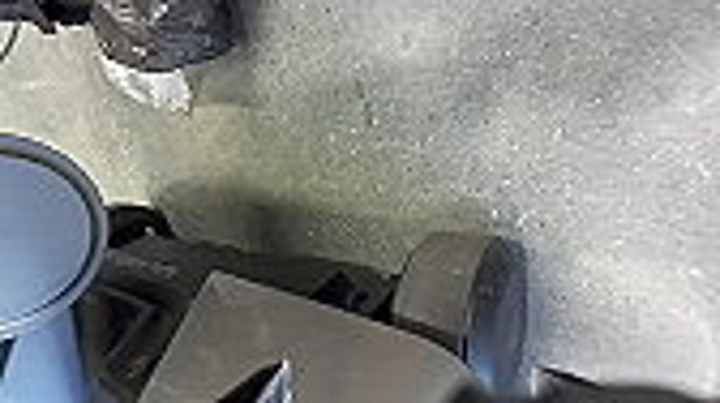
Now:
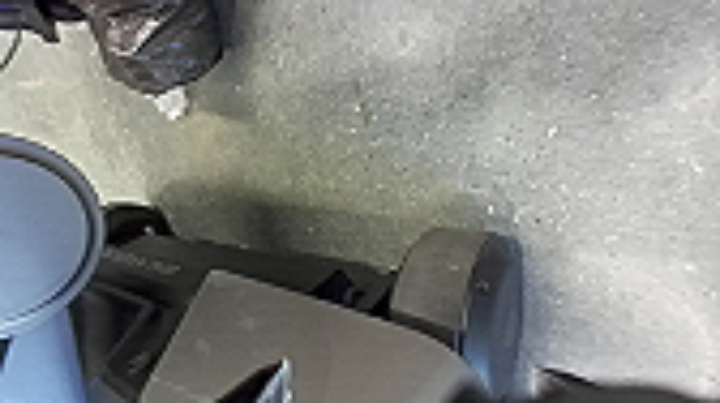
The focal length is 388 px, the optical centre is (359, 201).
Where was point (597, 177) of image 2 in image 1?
[602, 182]
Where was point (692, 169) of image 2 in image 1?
[700, 173]
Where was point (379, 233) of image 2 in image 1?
[381, 237]
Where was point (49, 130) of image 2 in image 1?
[50, 130]
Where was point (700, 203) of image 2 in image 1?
[708, 208]
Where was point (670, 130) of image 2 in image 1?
[677, 134]
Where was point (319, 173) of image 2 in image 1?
[320, 174]
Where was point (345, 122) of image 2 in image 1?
[347, 122]
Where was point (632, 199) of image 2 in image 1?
[637, 203]
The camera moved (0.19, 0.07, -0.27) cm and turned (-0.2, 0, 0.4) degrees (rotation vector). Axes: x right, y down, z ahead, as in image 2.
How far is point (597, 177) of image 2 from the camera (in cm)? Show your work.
Match in image 1: (602, 182)
Lens distortion: small
Corrected for the turn = (602, 182) rotated by (0.2, 0, -0.4) degrees = (602, 179)
Parallax in x = 602 - 597 = 5 px, too small to triangulate
Depth ≈ 28.2 cm
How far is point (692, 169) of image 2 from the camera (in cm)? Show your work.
Match in image 1: (700, 173)
Lens distortion: small
Corrected for the turn = (700, 173) rotated by (0.2, 0, -0.4) degrees = (700, 169)
Parallax in x = 700 - 692 = 8 px, too small to triangulate
Depth ≈ 25.1 cm
